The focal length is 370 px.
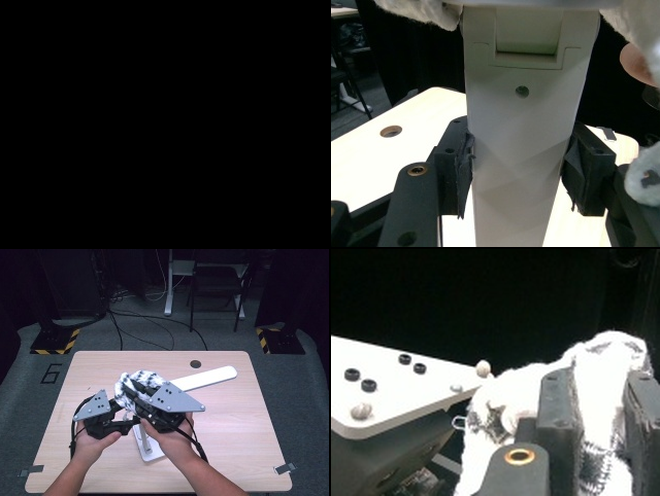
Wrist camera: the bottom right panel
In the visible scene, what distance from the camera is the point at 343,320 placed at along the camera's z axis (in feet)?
3.68

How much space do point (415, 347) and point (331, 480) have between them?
1157 millimetres

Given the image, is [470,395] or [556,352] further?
[556,352]

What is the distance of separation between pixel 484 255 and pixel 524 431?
1.21 metres

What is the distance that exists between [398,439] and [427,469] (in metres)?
0.05

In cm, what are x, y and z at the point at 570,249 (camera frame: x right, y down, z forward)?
(29.2, -47.7, 139.2)

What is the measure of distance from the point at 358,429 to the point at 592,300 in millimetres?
1578

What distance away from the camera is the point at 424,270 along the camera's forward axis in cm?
116.0

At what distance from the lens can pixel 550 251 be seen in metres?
1.35

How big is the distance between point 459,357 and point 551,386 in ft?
4.14

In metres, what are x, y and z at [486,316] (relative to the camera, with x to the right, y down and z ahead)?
(-0.026, -0.198, 1.334)

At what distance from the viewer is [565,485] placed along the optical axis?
3.08 inches

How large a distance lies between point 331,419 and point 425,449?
0.140 feet

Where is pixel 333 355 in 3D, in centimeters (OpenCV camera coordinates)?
(-4.9, -0.5, 12.5)

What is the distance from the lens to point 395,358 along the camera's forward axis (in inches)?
5.28

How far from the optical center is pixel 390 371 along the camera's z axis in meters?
0.13

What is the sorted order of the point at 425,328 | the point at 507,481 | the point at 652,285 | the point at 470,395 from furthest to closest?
1. the point at 652,285
2. the point at 425,328
3. the point at 470,395
4. the point at 507,481

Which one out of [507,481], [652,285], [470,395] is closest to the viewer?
[507,481]

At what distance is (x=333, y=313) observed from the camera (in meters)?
1.10

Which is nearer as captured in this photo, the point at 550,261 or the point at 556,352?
the point at 550,261

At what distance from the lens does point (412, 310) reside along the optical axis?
1.20m

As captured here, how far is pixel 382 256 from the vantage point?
43.12 inches
